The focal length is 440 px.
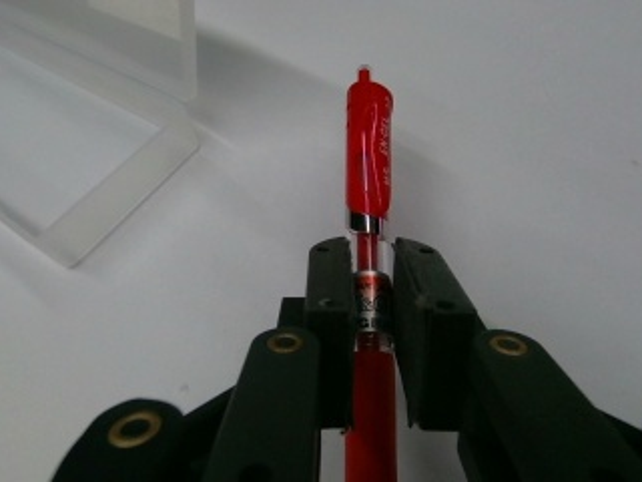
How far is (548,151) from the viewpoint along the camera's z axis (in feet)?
0.517

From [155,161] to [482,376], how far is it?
0.154 metres

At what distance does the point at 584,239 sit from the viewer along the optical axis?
0.138m

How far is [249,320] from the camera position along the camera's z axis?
137 millimetres

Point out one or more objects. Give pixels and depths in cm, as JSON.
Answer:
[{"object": "pen", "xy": [370, 151], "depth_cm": 10.4}]

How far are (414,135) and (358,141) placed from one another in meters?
0.070

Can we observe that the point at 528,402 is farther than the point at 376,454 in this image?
No

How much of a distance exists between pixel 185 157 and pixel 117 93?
0.060 m

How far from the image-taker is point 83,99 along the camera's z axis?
0.671 feet

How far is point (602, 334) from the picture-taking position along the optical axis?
122 mm

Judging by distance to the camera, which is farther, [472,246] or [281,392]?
[472,246]

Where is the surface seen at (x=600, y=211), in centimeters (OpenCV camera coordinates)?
(9.3, -1.0, 14.2)

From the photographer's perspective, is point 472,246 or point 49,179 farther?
point 49,179

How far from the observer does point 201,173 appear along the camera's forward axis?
171 millimetres

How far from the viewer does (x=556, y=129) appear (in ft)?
0.534

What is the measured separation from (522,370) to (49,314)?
14.8 cm

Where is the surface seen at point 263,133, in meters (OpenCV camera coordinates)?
(-0.023, -0.044, 0.179)

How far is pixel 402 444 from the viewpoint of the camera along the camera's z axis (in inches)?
4.40
